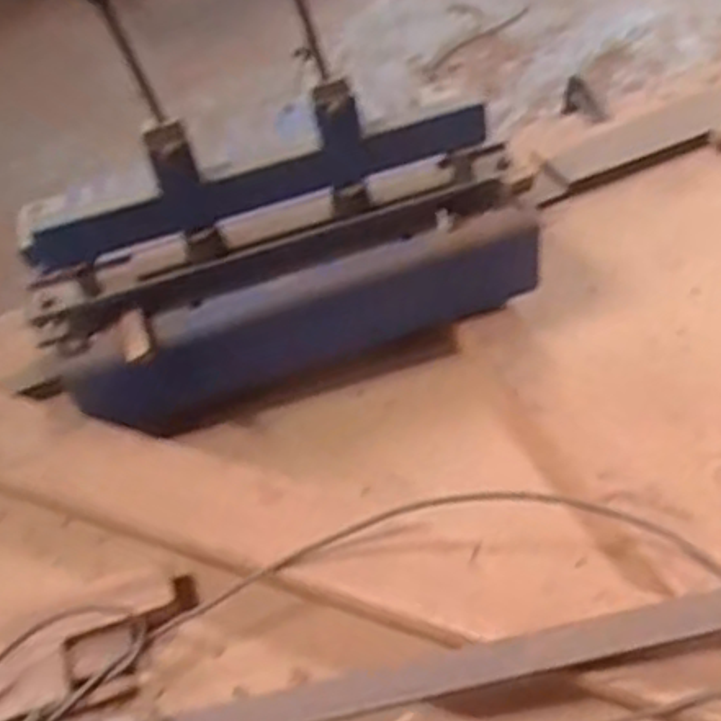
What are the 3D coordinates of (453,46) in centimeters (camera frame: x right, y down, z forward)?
(26.1, -87.4, 253.2)

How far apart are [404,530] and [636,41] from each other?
89.80 inches

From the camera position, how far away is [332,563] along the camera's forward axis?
657mm

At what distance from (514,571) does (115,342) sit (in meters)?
0.36

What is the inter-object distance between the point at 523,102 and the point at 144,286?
1.94 m

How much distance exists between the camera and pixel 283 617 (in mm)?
714

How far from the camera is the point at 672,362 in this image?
2.721 feet

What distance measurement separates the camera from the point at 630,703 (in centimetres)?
58.3

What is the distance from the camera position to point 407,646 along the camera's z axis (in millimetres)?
633

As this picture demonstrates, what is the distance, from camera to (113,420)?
2.515ft

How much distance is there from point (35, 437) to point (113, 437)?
0.239 ft

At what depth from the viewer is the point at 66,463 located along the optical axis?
782 mm

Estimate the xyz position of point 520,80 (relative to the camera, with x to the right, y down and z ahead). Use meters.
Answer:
(0.452, -0.788, 2.550)

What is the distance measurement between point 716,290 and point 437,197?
32.8 cm

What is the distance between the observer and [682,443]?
770mm

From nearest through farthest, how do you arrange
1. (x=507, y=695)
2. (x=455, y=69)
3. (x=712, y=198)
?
(x=507, y=695) → (x=712, y=198) → (x=455, y=69)

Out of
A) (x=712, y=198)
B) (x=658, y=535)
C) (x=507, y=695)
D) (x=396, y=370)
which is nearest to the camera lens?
(x=507, y=695)

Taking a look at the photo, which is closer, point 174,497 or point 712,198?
point 174,497

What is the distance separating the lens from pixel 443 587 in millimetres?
646

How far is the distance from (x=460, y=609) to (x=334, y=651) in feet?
0.36

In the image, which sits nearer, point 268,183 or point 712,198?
point 268,183

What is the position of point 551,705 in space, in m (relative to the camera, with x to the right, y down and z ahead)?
(0.128, 0.230, 0.597)

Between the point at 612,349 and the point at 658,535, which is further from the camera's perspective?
the point at 612,349
